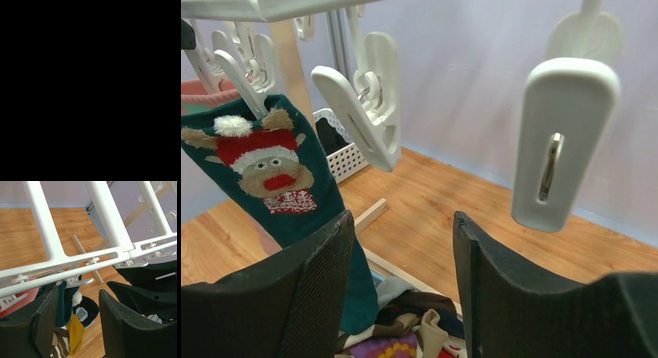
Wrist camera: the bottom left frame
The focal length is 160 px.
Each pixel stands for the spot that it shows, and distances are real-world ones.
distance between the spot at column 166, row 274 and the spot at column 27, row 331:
0.309 metres
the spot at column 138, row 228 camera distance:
0.847 metres
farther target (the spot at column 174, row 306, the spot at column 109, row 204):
the spot at column 174, row 306
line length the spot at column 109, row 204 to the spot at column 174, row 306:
0.187 metres
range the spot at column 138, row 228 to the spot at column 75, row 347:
0.655 metres
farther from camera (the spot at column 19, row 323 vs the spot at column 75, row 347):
the spot at column 75, row 347
